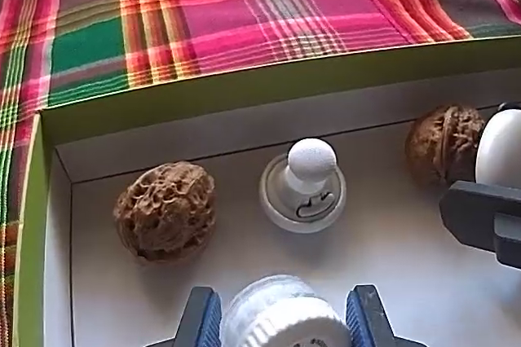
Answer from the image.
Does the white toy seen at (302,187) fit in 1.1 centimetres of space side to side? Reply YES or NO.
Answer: NO
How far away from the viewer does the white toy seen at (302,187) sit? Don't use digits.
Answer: fourteen centimetres
